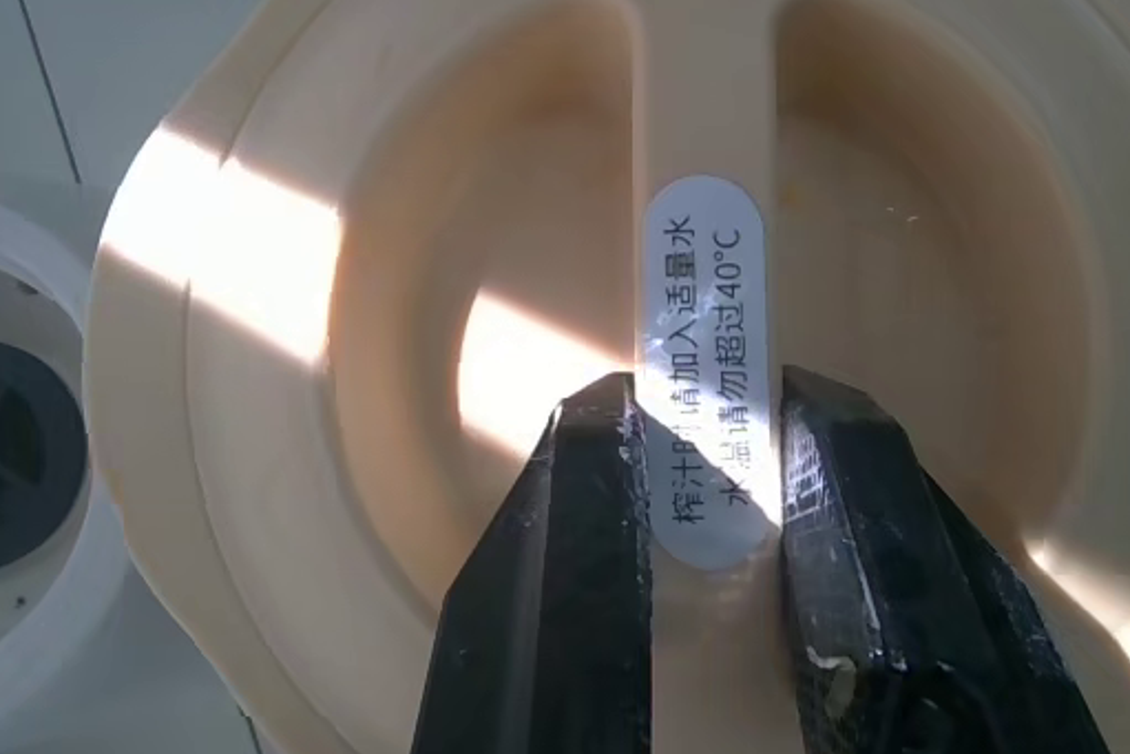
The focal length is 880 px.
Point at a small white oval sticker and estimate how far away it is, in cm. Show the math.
Pixel: (704, 392)
Edge pixels: (692, 177), (715, 568)
Span in the image = √((715 - 692)² + (568 - 177)²) = 392 px
Actual span ≈ 4.2 cm
Depth = focal length × actual span / span in the image = 880 × 4.2 / 392 = 9.4 cm
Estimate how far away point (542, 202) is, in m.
0.118
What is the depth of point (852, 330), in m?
0.117
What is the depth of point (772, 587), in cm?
8.7
